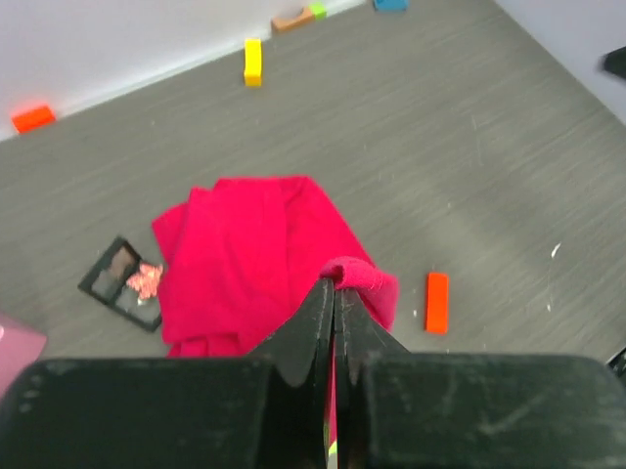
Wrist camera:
what depth is the clothing seen at [238, 254] at -> about 521 mm
please estimate depth for the dark tray seen at [106, 278] -> about 489 mm
checking depth order, the spot at pixel [588, 101] or the brooch seen at [148, 280] nearer the camera? -> the brooch seen at [148, 280]
What's the distance to the spot at pixel [185, 212] from the camera position? -> about 556 mm
the camera and the spot at pixel [461, 225] less than 400 mm apart? -> no
